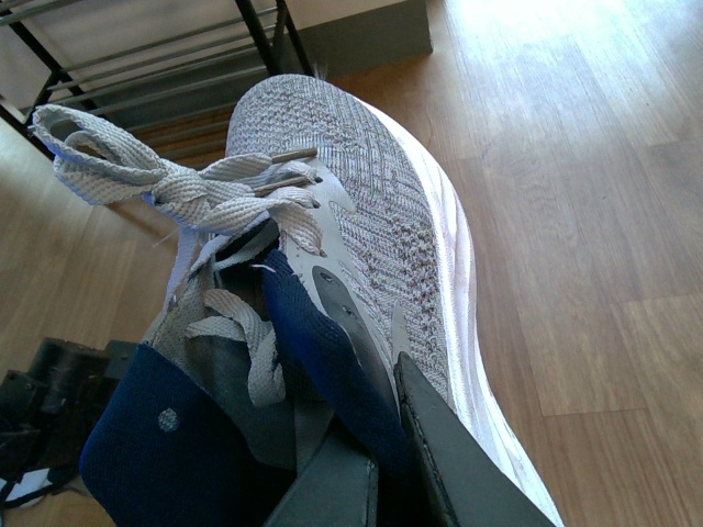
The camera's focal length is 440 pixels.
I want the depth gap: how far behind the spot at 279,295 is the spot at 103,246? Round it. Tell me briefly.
79 centimeters more distance.
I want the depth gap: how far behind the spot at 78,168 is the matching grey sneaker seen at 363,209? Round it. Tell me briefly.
5 centimeters more distance.
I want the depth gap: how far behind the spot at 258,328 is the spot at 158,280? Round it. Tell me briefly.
68 centimeters more distance.
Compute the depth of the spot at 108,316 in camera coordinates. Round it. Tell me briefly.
76 centimeters.
